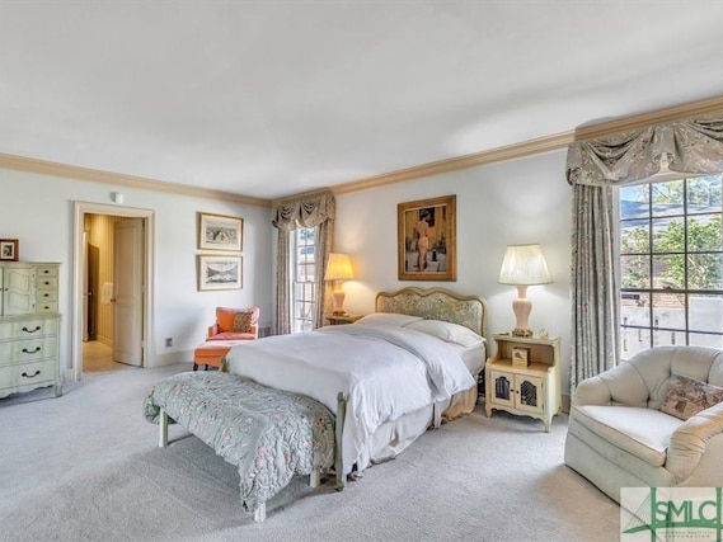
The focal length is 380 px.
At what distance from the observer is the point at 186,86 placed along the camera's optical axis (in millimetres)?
2554

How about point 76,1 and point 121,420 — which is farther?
point 121,420

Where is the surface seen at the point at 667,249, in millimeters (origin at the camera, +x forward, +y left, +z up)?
(3240, -2505, 178)

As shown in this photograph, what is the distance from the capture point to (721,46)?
225 cm

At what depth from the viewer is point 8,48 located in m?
2.08

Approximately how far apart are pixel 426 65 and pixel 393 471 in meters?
2.63

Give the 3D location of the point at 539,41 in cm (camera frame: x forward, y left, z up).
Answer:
(215, -98, 127)

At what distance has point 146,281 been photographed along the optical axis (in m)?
5.09

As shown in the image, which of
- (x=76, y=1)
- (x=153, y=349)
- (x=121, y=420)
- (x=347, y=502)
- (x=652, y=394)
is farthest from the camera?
(x=153, y=349)

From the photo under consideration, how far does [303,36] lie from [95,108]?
1.92 metres

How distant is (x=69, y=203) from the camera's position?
4.40 metres

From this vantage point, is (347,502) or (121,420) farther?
(121,420)

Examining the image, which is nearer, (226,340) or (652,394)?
(652,394)

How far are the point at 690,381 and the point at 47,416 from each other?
505 cm

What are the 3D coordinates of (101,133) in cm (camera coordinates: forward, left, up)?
(337, 239, 126)

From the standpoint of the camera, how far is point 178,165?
4.38 metres

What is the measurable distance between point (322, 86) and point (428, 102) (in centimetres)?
82

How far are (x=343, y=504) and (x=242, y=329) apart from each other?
3.42 metres

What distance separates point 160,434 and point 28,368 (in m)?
2.08

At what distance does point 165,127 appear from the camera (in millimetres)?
3242

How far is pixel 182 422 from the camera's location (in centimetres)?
251

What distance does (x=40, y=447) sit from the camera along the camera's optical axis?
2.74m

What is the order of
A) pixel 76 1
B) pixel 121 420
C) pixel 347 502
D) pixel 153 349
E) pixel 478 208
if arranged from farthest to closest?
1. pixel 153 349
2. pixel 478 208
3. pixel 121 420
4. pixel 347 502
5. pixel 76 1
